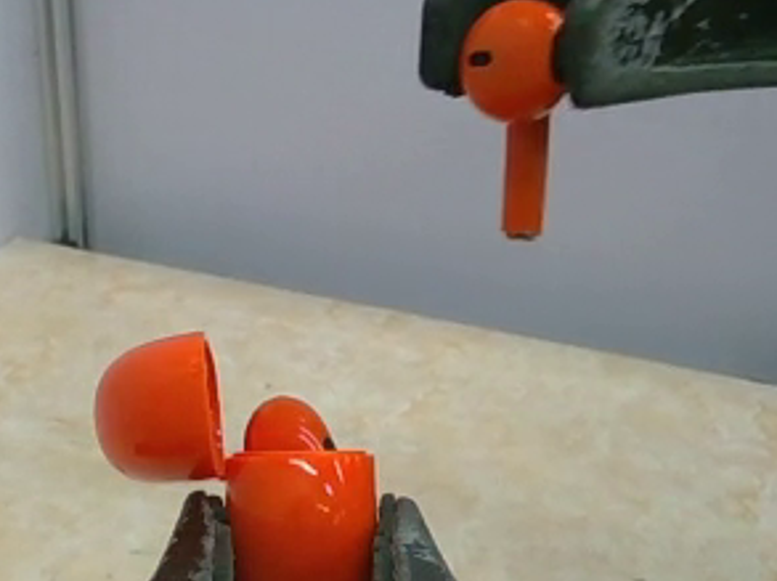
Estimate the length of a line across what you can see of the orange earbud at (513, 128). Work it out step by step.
Real size ~ 3.0 cm
Edge pixels: (513, 1), (513, 237)
Size in the image = 237 - 1 = 236 px
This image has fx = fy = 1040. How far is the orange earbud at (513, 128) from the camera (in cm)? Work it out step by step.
Depth = focal length * real size / size in the image = 1040 * 3.0 / 236 = 13.2 cm
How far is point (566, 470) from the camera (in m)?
0.65
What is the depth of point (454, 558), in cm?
56.4
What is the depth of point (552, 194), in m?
0.83
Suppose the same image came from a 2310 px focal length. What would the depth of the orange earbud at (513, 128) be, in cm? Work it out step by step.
Depth = focal length * real size / size in the image = 2310 * 3.0 / 236 = 29.4 cm
